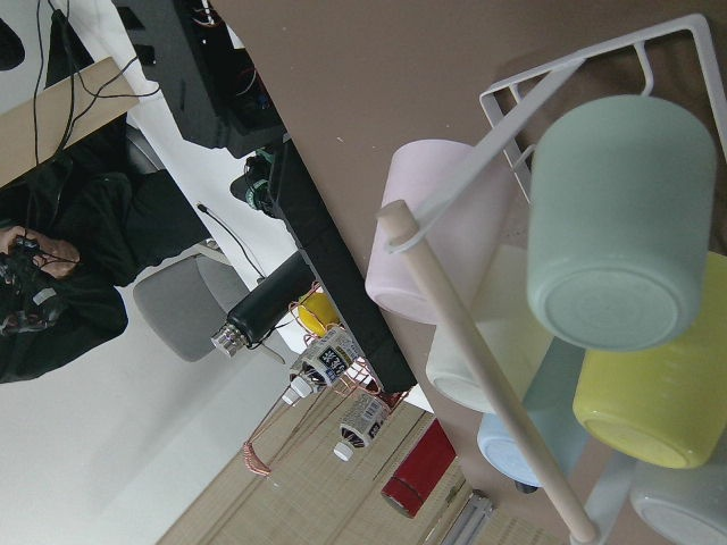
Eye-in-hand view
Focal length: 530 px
the spot at pixel (702, 77) observed depth	26.5 centimetres.
the spot at pixel (325, 313) observed depth	82.5 centimetres.
the spot at pixel (659, 103) to the spot at pixel (108, 49) straight line	100.1 centimetres.
the spot at pixel (582, 411) / the spot at pixel (702, 77) distance	17.9 centimetres.
Euclidean the spot at pixel (408, 31)–the spot at pixel (325, 313)	52.0 centimetres.
